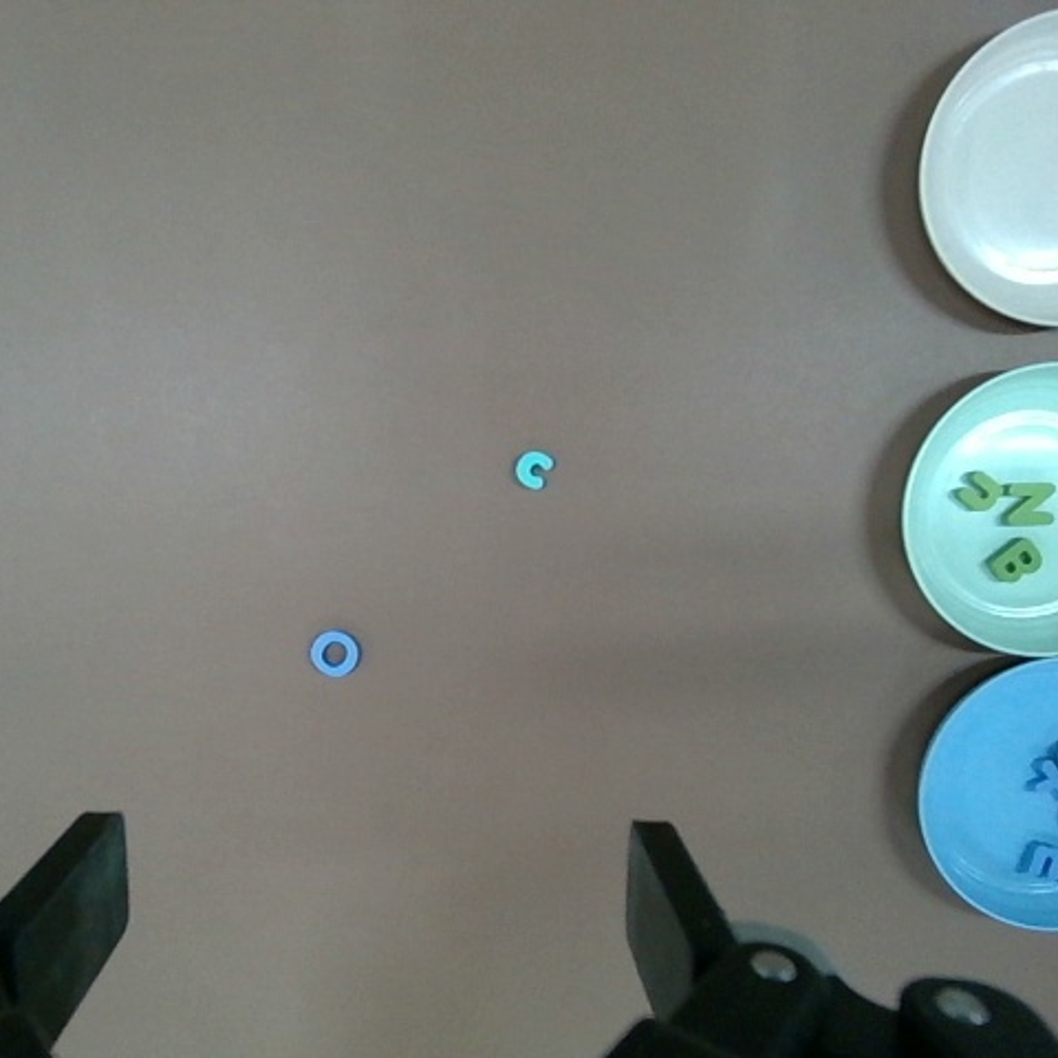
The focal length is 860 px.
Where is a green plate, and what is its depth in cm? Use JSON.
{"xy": [1015, 516], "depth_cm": 58.7}
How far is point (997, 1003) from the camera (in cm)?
9.4
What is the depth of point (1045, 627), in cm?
59.1
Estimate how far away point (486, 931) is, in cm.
62.8
